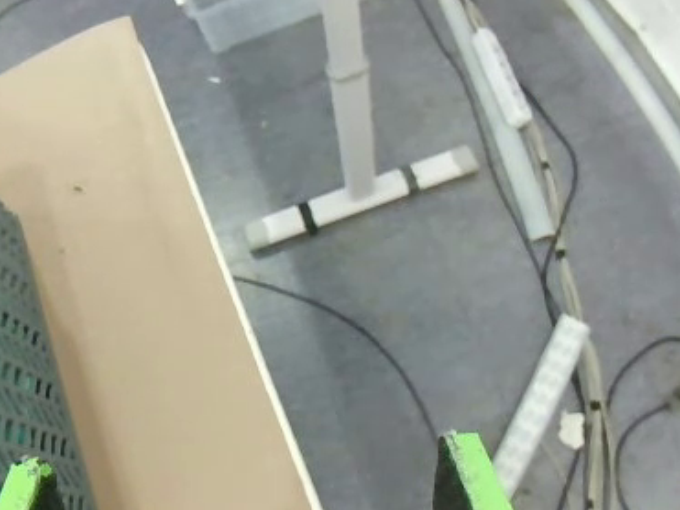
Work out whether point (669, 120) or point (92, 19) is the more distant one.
Point (92, 19) is farther.
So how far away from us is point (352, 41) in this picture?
The camera is 3.0 feet from point (352, 41).
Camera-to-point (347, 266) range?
Depth: 4.4 feet.
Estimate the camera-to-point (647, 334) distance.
I'd estimate 4.1 feet.
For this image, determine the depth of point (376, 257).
Depth: 4.4 feet.
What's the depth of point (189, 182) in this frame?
Estimated at 1.3 feet.
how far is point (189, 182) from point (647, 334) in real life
About 3.7 feet, straight-line.
